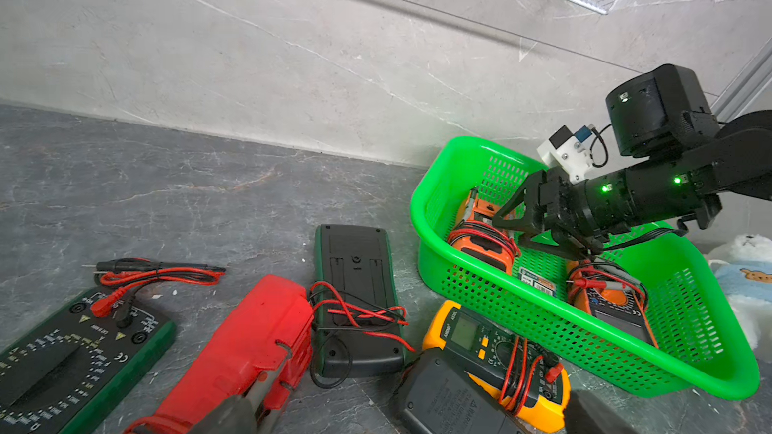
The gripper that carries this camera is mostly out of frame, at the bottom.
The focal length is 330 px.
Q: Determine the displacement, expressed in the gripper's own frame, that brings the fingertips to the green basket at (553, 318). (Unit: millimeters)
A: right by 146 mm, down by 142 mm and forward by 201 mm
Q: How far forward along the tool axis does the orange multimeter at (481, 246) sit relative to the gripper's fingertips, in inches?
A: approximately 11.0 in
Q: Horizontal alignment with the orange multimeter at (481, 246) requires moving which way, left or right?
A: right
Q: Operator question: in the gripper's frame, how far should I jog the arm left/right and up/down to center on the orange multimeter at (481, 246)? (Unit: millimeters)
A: right by 85 mm and down by 109 mm
